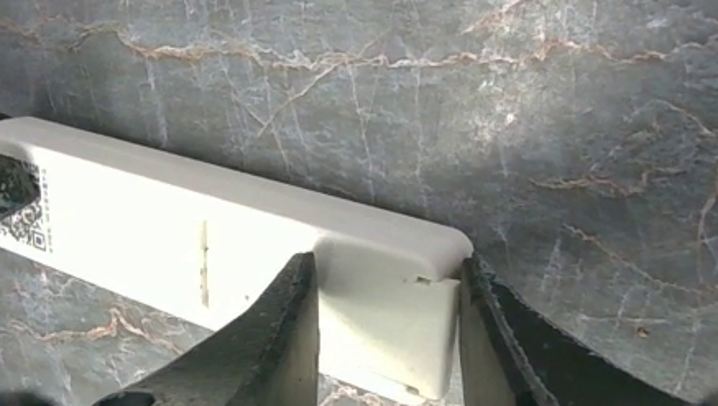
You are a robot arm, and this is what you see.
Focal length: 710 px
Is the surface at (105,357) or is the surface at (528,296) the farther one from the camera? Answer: the surface at (105,357)
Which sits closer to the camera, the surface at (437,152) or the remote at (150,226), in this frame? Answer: the surface at (437,152)
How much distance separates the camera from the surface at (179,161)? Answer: ~0.179 m
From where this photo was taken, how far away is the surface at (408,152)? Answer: ~0.156 m
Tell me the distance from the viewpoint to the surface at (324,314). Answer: ~0.157 m
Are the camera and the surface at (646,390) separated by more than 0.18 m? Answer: no
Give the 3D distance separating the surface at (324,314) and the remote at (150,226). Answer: ~0.051 m
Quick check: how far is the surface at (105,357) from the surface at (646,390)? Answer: ~0.202 m
